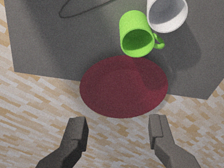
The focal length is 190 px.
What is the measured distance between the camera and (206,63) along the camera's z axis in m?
0.512

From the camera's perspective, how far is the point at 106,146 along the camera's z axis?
812 mm

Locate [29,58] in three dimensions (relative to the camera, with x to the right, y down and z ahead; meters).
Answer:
(-0.213, -0.066, 0.502)

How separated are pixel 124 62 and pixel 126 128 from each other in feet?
1.055

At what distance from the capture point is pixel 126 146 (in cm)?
81.6

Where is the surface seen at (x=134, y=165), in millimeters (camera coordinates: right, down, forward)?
(112, 401, 941)

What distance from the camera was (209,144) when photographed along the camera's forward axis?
0.823 metres

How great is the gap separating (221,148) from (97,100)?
65.3cm

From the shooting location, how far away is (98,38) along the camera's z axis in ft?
1.509

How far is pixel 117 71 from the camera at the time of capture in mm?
527

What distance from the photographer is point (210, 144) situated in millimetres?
820

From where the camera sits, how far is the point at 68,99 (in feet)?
2.003

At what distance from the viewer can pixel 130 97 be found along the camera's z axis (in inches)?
23.64

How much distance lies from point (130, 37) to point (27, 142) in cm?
60.1

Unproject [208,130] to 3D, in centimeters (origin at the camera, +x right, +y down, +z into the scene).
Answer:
(39.0, 18.8, 74.4)
